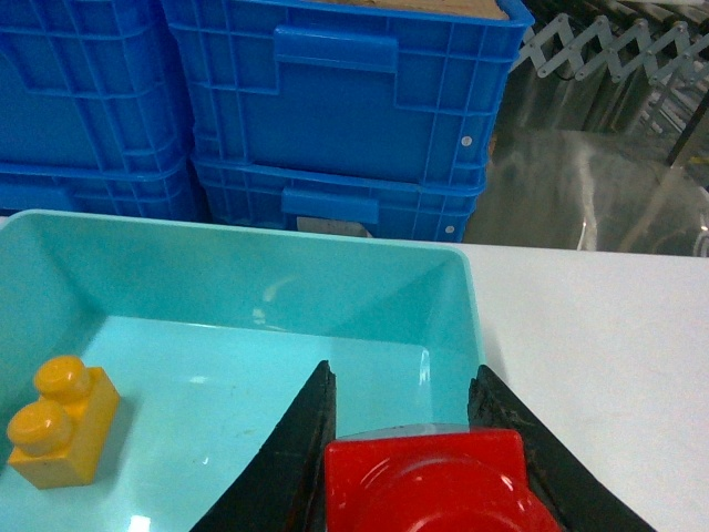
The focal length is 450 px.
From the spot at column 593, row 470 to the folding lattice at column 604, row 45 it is 120.9 cm.
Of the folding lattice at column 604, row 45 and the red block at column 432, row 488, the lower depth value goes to the red block.
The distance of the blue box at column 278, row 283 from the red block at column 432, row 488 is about 28.0 cm.
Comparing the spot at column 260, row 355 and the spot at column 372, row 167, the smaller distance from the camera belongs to the spot at column 260, row 355.
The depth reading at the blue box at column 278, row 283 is 33.1 cm.
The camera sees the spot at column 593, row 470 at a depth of 30.4 cm.
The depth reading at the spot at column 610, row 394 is 34.7 cm.
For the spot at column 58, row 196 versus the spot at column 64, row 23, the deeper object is the spot at column 58, row 196.
